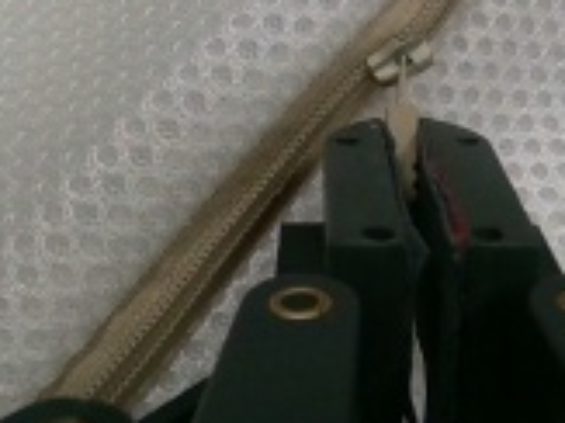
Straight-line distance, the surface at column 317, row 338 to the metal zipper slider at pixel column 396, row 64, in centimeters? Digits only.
6.3
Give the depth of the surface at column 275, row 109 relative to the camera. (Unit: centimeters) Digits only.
11.4
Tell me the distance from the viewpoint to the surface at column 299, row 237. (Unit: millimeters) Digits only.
93
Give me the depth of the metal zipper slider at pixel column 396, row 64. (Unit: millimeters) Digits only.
118
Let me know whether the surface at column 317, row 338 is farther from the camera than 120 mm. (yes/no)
No
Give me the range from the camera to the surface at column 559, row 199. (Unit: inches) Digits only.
4.6
